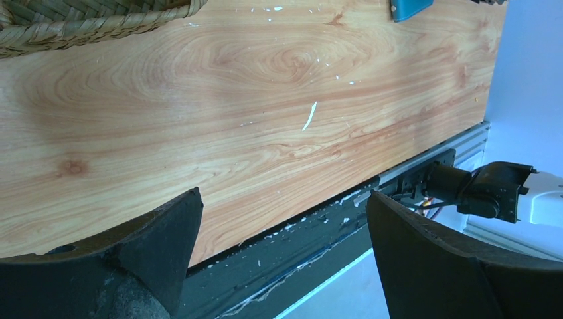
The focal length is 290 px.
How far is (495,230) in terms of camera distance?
29.34 inches

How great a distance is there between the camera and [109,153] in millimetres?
193

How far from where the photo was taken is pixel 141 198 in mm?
214

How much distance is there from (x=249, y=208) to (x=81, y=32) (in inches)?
7.74

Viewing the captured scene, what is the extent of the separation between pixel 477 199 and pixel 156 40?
0.465 meters

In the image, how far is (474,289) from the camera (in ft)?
0.214

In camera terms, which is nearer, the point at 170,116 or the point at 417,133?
the point at 170,116

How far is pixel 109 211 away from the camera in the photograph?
20.3cm

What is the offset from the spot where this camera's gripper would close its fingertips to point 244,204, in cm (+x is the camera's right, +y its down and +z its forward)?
(-3.9, 2.3, 12.9)

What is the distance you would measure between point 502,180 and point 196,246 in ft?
1.415

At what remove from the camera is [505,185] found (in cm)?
40.8

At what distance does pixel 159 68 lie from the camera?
19.8 cm

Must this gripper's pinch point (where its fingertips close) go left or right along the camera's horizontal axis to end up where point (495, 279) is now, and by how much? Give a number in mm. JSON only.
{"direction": "right", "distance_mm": 45}

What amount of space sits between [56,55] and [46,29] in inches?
2.46

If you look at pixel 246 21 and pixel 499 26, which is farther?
pixel 499 26

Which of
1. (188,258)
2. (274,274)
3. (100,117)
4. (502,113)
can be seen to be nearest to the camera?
(188,258)

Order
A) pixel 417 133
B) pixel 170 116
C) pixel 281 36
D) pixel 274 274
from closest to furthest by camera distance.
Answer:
pixel 170 116 < pixel 281 36 < pixel 274 274 < pixel 417 133

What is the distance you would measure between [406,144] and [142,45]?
1.288ft

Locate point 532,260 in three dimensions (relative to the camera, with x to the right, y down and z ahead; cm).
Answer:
(5.7, 2.3, 6.6)

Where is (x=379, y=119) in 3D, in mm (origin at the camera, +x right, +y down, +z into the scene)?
(125, -57, 386)

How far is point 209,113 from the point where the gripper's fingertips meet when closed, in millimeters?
117

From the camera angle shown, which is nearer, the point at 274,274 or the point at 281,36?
the point at 281,36

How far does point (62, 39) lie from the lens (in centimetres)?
12.1

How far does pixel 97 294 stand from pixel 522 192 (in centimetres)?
49.5

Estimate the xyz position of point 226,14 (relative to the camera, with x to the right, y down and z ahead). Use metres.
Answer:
(-0.046, -0.113, 0.218)

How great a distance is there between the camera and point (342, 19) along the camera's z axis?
0.294 metres

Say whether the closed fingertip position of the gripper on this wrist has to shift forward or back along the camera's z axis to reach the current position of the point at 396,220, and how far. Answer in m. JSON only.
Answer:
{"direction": "back", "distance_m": 0.040}
